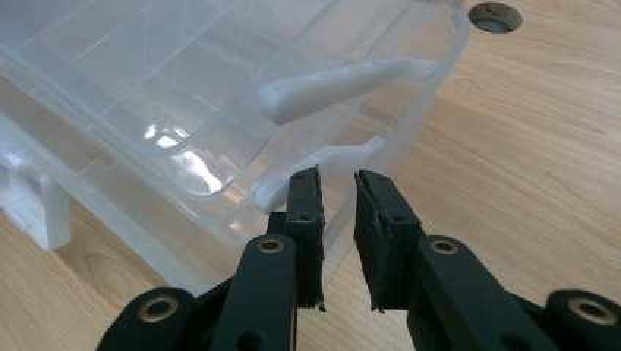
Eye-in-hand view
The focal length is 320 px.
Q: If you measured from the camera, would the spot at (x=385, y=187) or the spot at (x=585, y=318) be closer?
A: The spot at (x=585, y=318) is nearer the lens.
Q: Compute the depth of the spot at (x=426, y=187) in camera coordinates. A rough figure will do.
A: Roughly 224mm from the viewpoint.
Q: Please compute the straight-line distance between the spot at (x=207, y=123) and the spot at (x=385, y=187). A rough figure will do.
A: The distance is about 198mm.
